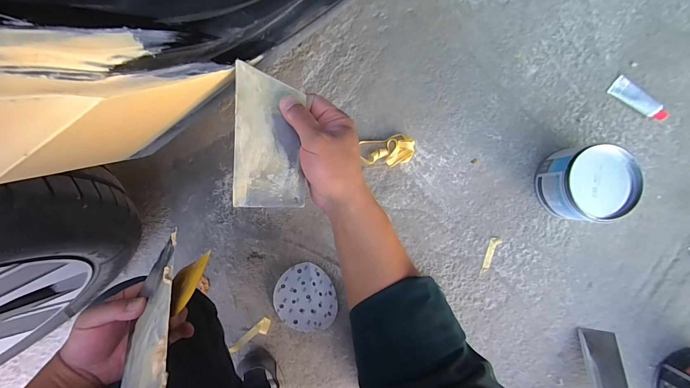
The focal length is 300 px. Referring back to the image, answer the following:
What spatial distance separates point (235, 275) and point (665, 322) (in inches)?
37.96

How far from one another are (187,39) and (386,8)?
0.53 m

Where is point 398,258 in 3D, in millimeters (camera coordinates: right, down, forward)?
(55, 67, 305)

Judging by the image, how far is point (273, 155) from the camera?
310mm

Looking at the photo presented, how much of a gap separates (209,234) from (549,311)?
2.503ft

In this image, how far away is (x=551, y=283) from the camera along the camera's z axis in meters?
0.66

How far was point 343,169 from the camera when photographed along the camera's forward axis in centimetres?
29.1

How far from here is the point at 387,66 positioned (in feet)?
2.09

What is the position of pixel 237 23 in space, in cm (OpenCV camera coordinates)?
(-10.1, -16.0, 27.7)

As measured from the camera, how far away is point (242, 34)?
286mm

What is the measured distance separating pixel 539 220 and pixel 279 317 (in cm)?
60.2

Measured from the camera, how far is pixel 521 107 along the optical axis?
25.25 inches

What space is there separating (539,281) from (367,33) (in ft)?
2.17

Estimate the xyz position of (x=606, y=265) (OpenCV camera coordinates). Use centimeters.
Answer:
(59.9, 16.4, 67.6)

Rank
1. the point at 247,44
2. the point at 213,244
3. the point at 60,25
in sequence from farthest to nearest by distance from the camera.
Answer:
the point at 213,244 > the point at 247,44 > the point at 60,25

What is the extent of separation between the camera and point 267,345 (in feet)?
2.10

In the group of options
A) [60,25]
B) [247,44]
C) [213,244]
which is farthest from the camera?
[213,244]

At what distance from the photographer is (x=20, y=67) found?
0.545 ft

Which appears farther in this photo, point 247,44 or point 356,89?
point 356,89

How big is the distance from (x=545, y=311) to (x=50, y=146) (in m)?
0.84

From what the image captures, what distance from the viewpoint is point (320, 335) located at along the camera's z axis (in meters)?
0.64

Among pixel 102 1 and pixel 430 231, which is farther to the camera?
pixel 430 231
